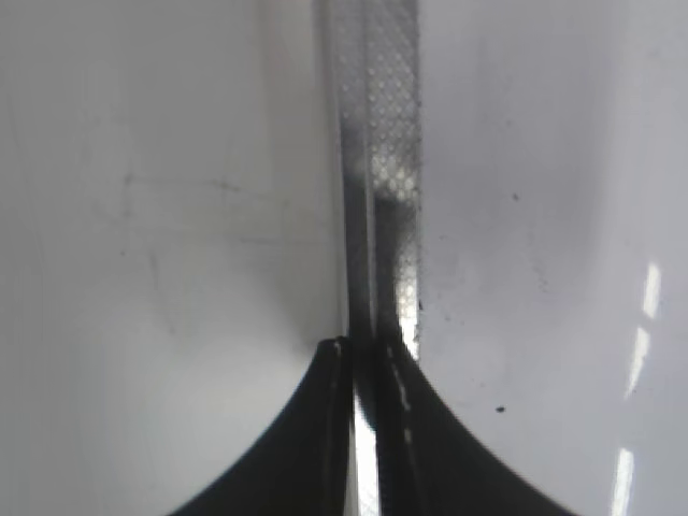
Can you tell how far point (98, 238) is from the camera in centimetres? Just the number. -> 10.7
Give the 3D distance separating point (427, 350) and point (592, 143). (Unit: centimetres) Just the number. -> 5.5
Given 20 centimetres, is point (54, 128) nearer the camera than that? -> yes
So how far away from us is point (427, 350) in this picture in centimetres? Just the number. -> 11.5
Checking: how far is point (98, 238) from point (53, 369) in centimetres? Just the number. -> 3.2
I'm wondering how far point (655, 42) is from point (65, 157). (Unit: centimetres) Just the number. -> 11.5
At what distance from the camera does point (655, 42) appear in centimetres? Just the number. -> 10.3
